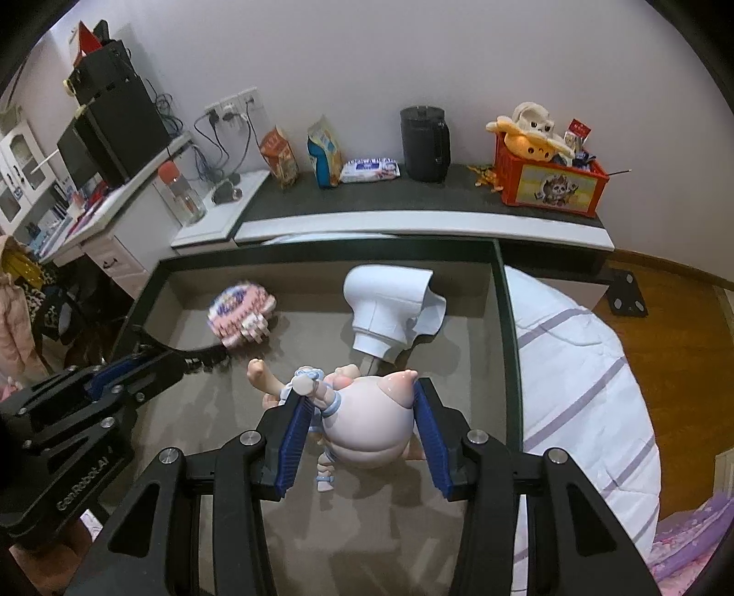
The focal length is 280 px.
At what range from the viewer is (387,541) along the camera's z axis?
0.121m

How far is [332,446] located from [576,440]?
0.493 ft

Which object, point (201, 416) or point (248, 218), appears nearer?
point (201, 416)

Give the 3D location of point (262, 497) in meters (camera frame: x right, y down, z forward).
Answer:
(-0.026, 0.049, 0.060)

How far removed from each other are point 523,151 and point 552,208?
222 millimetres

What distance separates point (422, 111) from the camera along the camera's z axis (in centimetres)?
65.5

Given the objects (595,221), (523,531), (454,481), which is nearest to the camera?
(454,481)

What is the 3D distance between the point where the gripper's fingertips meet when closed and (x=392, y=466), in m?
0.056

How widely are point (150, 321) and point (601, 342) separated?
0.377m

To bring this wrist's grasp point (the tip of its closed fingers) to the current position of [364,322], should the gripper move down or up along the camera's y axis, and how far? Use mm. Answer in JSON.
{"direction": "up", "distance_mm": 32}

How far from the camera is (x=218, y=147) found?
0.877 meters

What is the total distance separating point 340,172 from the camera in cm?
86.8

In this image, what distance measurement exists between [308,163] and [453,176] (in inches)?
20.60

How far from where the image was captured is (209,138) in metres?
0.840

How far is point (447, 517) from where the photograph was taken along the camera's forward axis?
123mm

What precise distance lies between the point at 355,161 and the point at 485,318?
894 mm

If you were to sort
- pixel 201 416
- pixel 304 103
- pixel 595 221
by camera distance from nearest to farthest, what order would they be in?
pixel 201 416 → pixel 595 221 → pixel 304 103

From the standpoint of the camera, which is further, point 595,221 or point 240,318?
point 595,221

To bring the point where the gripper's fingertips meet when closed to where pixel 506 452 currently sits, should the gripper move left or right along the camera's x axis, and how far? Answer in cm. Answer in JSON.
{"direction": "right", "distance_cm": 4.0}

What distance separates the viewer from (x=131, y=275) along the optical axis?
0.776m

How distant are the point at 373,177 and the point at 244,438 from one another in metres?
0.898

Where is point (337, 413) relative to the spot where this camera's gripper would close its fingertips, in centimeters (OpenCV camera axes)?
(-1.0, 0.0, -3.0)

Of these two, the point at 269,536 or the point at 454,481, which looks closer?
the point at 454,481

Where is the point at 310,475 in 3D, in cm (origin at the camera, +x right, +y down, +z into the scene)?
(-3.1, 9.7, 14.9)

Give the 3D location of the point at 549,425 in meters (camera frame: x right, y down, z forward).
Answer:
(0.116, 0.068, 0.137)

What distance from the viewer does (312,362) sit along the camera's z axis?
0.191 metres

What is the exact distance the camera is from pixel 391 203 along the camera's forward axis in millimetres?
768
